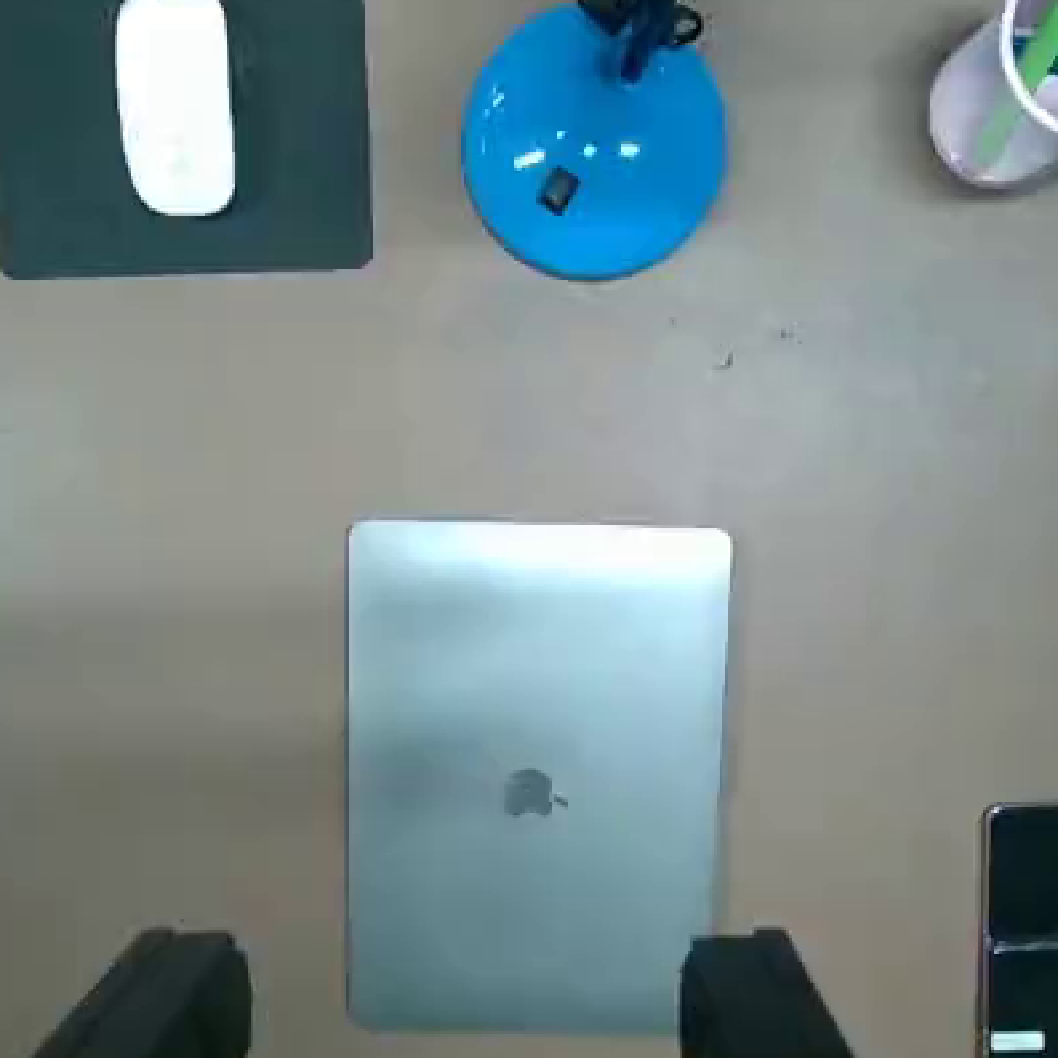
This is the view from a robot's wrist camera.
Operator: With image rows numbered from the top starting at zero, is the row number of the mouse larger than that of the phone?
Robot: no
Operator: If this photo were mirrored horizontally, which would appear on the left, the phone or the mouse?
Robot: the phone
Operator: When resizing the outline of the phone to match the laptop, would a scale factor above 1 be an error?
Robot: no
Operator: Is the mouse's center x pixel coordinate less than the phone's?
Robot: yes
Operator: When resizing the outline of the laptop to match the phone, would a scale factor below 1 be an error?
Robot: no
